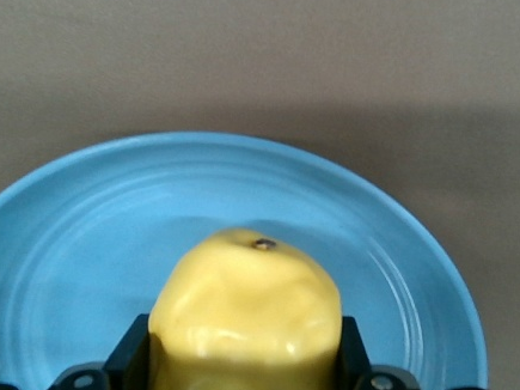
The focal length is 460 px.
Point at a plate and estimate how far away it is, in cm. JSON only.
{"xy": [37, 253], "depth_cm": 16.3}
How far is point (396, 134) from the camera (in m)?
0.16
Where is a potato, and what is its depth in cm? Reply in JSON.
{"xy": [244, 342], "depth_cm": 12.2}
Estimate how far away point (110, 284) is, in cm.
17.1
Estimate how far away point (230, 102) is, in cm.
15.6
